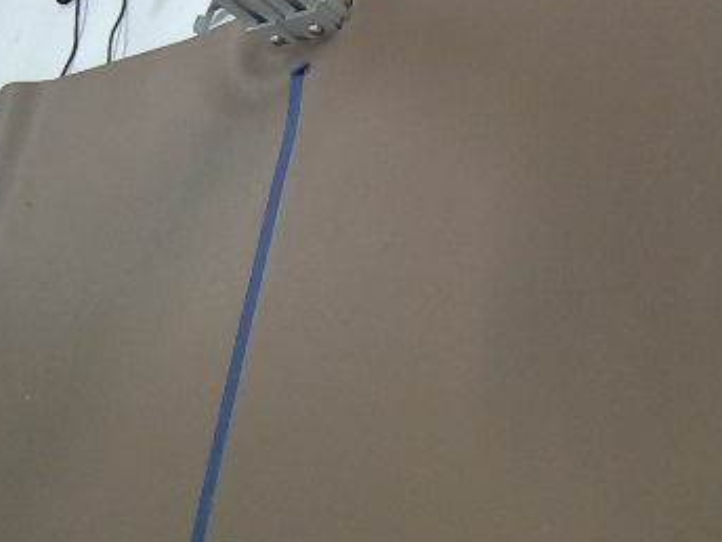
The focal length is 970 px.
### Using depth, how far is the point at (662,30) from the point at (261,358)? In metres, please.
Somewhere around 0.265 metres.

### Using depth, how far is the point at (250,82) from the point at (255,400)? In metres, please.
Somewhere around 0.219 metres.

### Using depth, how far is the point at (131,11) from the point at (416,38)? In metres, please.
Somewhere around 0.524 metres.

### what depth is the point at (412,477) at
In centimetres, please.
Roughly 45.2 centimetres.

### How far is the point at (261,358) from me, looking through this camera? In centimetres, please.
Roughly 53.9 centimetres.

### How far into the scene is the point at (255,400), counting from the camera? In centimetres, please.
Looks like 53.1 centimetres.

